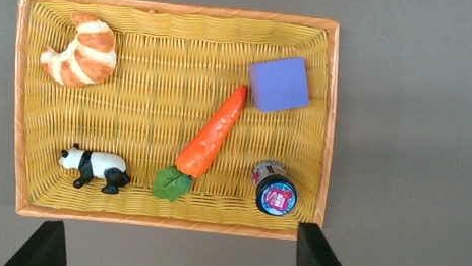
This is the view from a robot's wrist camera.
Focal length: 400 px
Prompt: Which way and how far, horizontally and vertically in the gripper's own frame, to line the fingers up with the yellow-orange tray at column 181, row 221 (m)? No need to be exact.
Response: left 0.02 metres / down 0.13 metres

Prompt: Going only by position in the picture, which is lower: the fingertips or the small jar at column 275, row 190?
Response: the fingertips

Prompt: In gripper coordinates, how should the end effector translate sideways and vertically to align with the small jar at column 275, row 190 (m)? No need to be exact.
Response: right 0.09 metres / down 0.08 metres

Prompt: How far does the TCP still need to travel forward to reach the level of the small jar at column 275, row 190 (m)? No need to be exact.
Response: about 0.30 metres

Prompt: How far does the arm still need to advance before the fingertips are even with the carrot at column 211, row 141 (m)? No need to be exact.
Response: about 0.35 metres

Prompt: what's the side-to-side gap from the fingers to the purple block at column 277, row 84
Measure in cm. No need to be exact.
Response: right 10 centimetres

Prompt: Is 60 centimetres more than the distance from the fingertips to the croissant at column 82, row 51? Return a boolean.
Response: true

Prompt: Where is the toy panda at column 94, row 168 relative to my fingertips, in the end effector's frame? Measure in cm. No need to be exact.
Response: left 14 centimetres / down 6 centimetres / forward 36 centimetres

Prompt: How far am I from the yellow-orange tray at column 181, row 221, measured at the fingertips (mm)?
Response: about 351 millimetres

